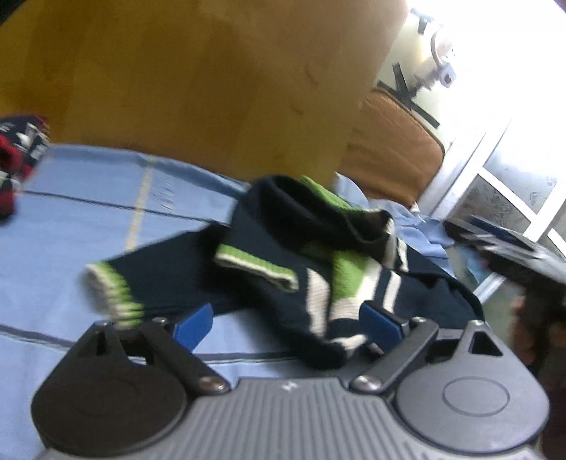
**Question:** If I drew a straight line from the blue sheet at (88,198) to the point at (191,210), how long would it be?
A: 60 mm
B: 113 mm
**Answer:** B

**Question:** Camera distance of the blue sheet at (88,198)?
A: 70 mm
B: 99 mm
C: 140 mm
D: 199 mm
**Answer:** D

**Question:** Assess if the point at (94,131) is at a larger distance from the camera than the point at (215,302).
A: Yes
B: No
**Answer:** A

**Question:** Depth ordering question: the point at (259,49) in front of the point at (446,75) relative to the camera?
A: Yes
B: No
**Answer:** A

